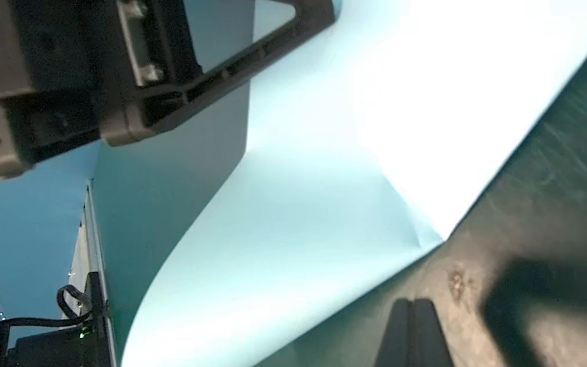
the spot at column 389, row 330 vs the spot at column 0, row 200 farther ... The spot at column 0, row 200
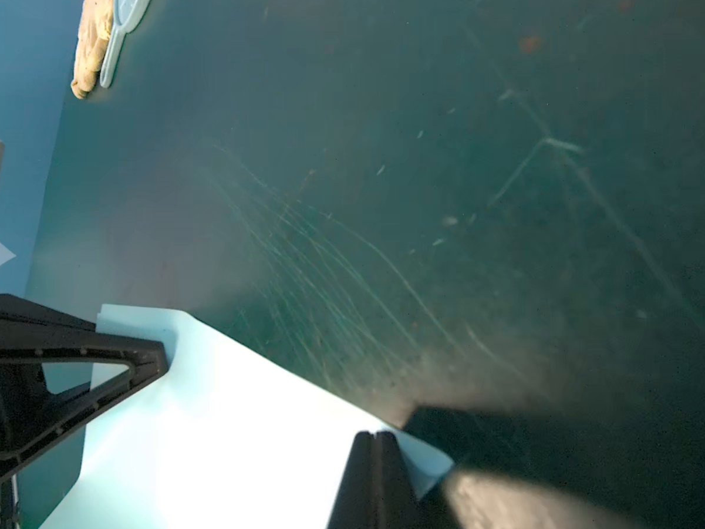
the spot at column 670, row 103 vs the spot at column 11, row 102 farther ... The spot at column 11, row 102
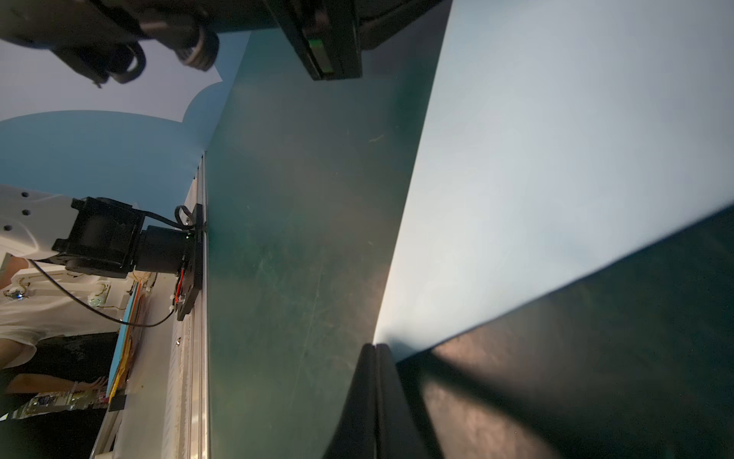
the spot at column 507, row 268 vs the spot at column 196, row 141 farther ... The spot at column 196, row 141
